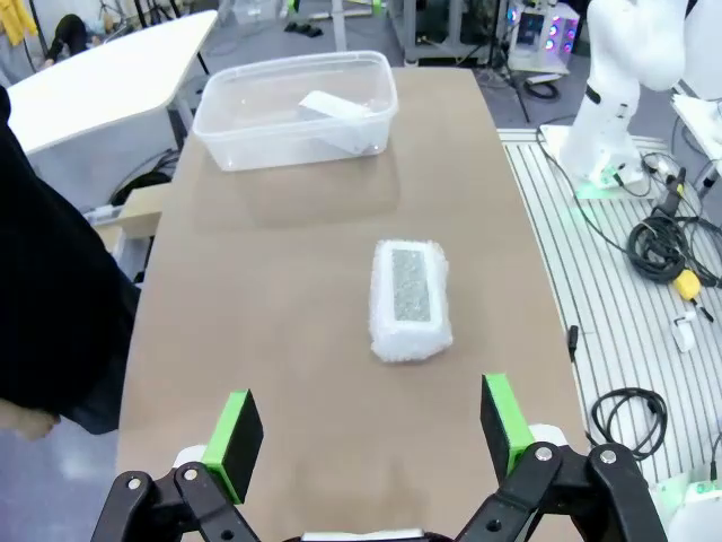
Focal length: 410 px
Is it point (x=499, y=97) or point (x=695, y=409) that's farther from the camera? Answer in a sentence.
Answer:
Between point (x=499, y=97) and point (x=695, y=409), the greater distance from the camera belongs to point (x=499, y=97).
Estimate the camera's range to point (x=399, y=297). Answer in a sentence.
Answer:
The camera is separated from point (x=399, y=297) by 18.3 in.
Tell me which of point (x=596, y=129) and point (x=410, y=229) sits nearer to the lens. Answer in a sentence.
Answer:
In the comparison between point (x=596, y=129) and point (x=410, y=229), the closer to the camera is point (x=410, y=229).
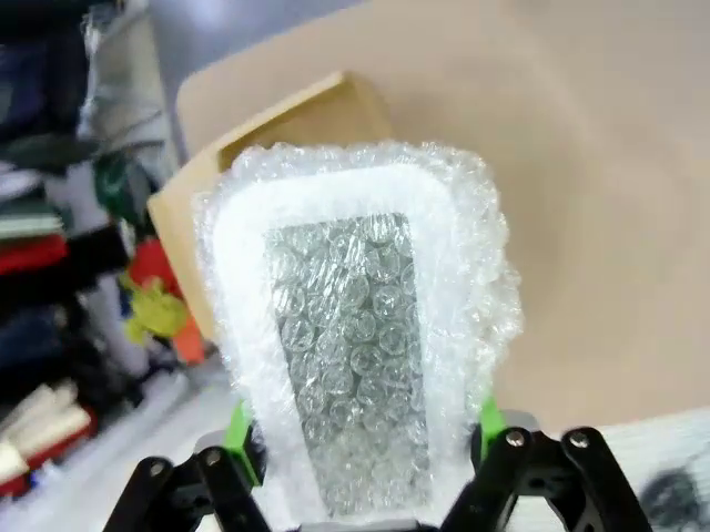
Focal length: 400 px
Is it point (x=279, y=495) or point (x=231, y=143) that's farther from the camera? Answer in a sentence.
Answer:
Between point (x=279, y=495) and point (x=231, y=143), the greater distance from the camera belongs to point (x=231, y=143).
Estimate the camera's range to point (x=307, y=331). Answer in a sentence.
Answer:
The camera is separated from point (x=307, y=331) by 4.2 in.
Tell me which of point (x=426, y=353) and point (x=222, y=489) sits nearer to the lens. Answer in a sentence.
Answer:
In the comparison between point (x=426, y=353) and point (x=222, y=489), the closer to the camera is point (x=222, y=489).
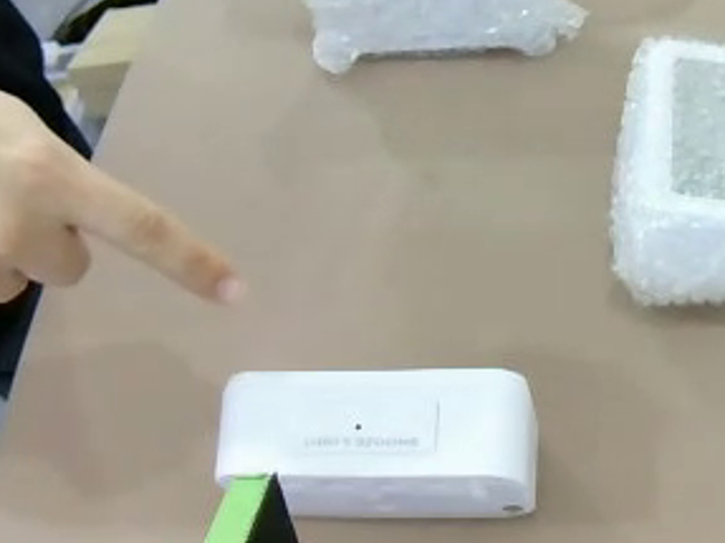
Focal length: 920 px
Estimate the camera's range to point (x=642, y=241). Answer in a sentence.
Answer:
The camera is separated from point (x=642, y=241) by 15.8 in.
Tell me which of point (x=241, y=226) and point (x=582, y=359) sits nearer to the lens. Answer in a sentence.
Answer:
In the comparison between point (x=241, y=226) and point (x=582, y=359), the closer to the camera is point (x=582, y=359).
